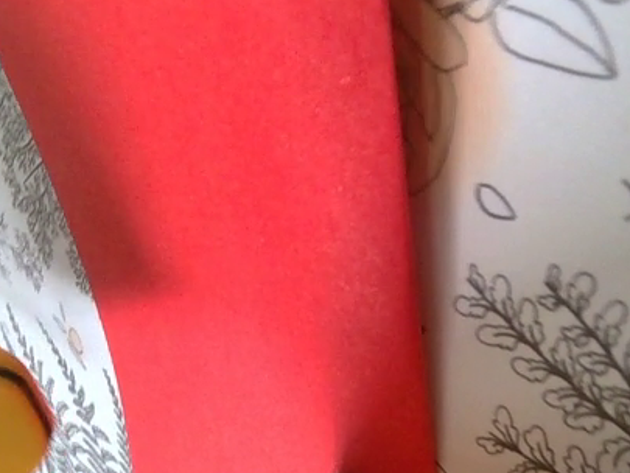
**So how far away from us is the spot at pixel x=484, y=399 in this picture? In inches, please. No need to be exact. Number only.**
3

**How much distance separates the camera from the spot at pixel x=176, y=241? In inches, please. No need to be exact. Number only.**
4

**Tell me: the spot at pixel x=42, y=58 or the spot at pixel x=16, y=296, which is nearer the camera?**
spot at pixel x=42, y=58

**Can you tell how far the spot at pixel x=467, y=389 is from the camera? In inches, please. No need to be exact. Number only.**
3

